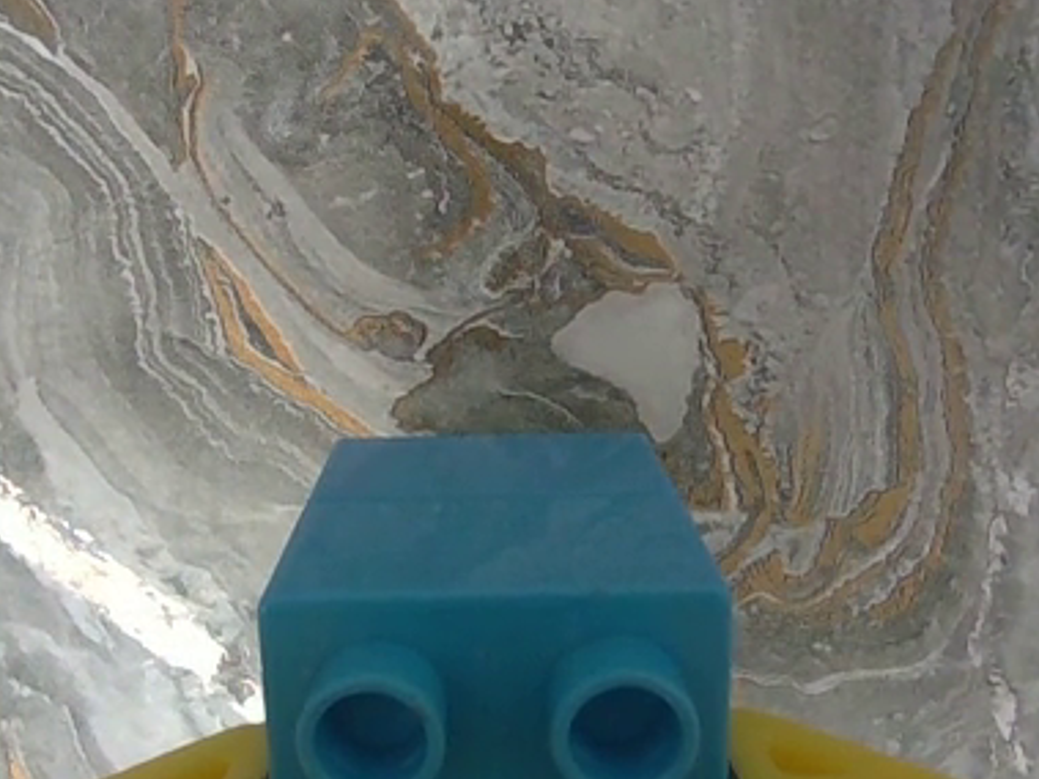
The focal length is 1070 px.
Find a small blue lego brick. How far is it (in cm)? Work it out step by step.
Location: (494, 613)
Edges: (271, 733), (726, 728)
Apparent span = √((726 - 271)² + (733 - 728)²) = 455 px
Real span ≈ 3.1 cm
Depth = focal length · real span / apparent span = 1070 · 3.1 / 455 = 7.3 cm
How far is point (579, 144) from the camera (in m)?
0.140
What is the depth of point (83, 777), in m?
0.159
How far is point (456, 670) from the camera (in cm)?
7.2
